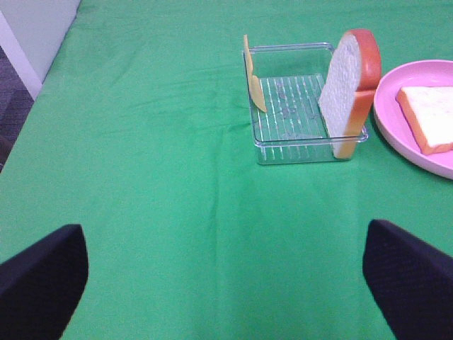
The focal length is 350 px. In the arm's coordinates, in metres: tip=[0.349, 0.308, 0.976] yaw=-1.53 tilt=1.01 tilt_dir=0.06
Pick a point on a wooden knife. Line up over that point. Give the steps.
Wooden knife: at (253, 81)
Going straight down, the gripper lands: below the picture
Offset right in the picture ≈ 0.035 m
Offset up in the picture ≈ 0.320 m
Picture right, in the arm's axes = (cos(yaw), sin(yaw)) = (cos(-1.53), sin(-1.53)) = (0.041, -0.999)
Picture up, in the arm's axes = (-sin(yaw), cos(yaw)) = (0.999, 0.041)
Move = offset right × picture right + offset up × picture up = 0.035 × (0.041, -0.999) + 0.320 × (0.999, 0.041) = (0.321, -0.022) m
Goal = tip + move = (0.349, 0.308) + (0.321, -0.022) = (0.670, 0.286) m
Length of the move = √(0.321² + (-0.022)²) = 0.322 m
Already lined up (within 0.02 m)? 0.322 ≥ 0.02, so no
